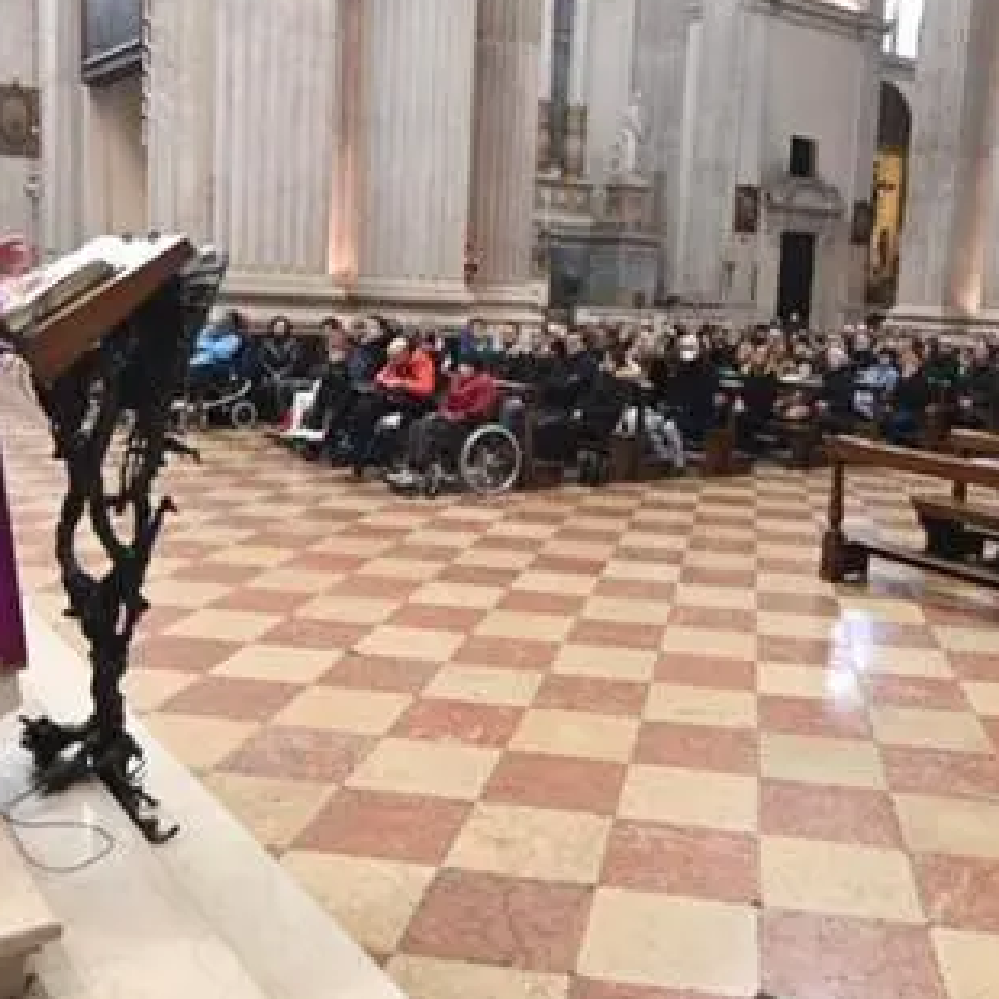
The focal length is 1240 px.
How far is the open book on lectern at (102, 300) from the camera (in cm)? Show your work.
Edge pixels: (19, 357), (182, 234)
Actual size: about 39.5 cm
Size in pixels = sqrt((182 - 19)^2 + (357 - 234)^2) = 204 px
Distance from the camera = focal length * actual size / size in pixels = 1240 * 39.5 / 204 = 240.1 cm
